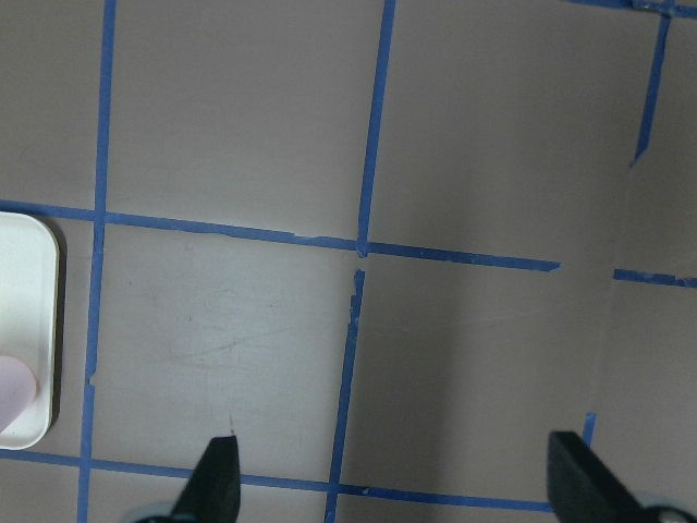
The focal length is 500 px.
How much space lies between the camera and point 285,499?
1.639 feet

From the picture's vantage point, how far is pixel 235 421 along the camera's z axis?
489 mm

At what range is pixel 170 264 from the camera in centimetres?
46.8

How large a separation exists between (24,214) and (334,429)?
13.85 inches

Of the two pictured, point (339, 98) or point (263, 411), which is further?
point (263, 411)

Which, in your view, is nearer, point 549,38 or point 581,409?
point 549,38

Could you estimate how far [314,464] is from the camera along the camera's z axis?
1.625 feet

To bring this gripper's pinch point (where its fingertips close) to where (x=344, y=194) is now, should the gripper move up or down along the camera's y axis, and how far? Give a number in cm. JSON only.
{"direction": "up", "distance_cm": 12.1}

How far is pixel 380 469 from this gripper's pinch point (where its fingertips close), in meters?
0.367

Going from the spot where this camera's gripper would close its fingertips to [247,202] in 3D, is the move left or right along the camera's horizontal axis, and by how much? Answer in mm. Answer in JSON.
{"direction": "left", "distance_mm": 107}

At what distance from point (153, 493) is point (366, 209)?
34.8cm

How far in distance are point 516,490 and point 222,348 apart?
322 mm

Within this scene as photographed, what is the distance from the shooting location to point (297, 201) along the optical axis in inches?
18.22

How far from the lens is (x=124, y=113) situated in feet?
1.478

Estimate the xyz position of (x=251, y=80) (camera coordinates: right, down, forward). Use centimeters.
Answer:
(-8.9, -16.3, 44.9)

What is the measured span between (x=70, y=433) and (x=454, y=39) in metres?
0.515

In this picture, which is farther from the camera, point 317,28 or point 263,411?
point 263,411

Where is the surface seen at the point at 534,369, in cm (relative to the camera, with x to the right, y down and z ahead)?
(17.6, 10.2, 48.6)

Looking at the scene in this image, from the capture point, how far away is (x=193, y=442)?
19.33 inches

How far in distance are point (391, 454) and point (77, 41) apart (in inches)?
18.76

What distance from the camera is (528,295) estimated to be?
0.477 metres

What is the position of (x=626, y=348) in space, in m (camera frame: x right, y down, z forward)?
(0.264, 0.081, 0.485)

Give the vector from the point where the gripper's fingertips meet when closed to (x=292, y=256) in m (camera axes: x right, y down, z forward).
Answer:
(-0.067, -0.064, 0.309)

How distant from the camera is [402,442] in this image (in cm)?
49.4

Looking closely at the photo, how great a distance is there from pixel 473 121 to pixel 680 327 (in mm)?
281
